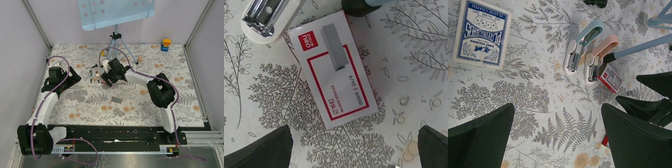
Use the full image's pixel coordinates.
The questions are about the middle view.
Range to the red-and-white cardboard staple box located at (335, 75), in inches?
The depth is 6.5 inches.
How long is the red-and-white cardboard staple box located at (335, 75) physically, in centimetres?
6.7 centimetres or so.
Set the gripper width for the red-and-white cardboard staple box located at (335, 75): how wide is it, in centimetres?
My estimate is 3.6 centimetres.
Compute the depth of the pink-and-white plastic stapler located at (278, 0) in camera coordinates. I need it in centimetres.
It's roughly 15.4 centimetres from the lens.
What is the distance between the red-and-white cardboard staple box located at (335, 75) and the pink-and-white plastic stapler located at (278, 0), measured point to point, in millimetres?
Around 56 millimetres, point to point.
